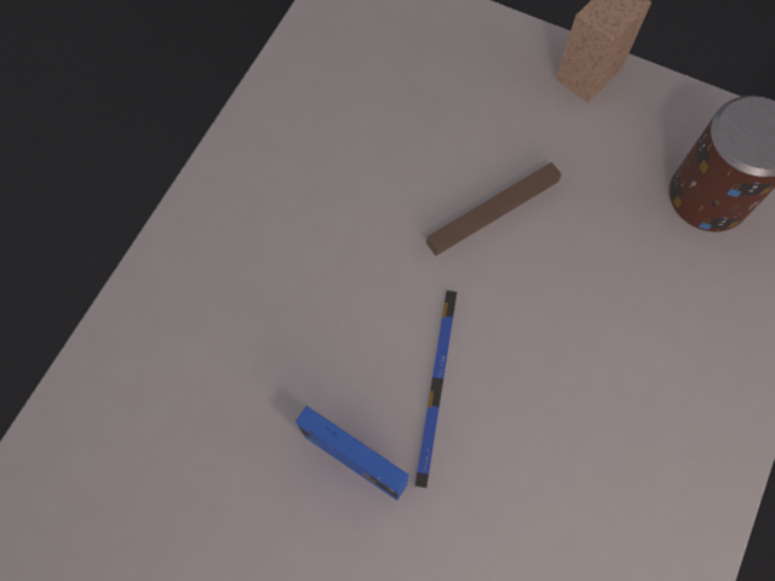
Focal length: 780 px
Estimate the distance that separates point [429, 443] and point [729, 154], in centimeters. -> 32.9
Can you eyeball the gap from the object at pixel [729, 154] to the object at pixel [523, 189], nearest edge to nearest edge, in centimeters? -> 10.0
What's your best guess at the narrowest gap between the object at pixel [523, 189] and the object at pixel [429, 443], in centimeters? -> 3.5
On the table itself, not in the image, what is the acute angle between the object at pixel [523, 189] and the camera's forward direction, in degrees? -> 58
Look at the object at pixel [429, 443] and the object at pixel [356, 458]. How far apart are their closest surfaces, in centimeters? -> 0.6
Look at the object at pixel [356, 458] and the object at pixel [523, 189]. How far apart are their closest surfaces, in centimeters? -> 18.2
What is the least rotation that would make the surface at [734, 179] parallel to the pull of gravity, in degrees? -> 0
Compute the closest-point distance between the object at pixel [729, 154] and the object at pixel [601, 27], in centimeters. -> 10.6
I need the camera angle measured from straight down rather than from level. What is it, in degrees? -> 21
